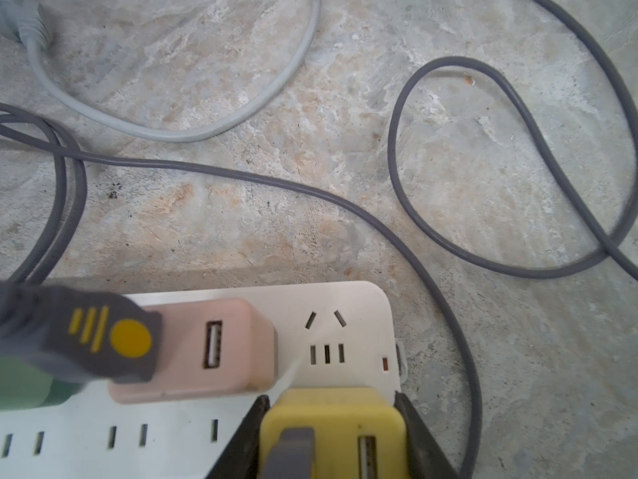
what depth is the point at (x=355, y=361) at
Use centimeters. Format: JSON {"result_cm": 12.0}
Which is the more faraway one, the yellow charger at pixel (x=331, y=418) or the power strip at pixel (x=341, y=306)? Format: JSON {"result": "power strip"}
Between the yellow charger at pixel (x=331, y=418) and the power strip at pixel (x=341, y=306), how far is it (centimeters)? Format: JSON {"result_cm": 6.2}
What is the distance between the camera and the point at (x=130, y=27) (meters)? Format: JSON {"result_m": 0.222}
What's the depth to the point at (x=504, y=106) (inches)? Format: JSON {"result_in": 7.6}
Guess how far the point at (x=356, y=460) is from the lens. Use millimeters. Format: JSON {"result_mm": 67}
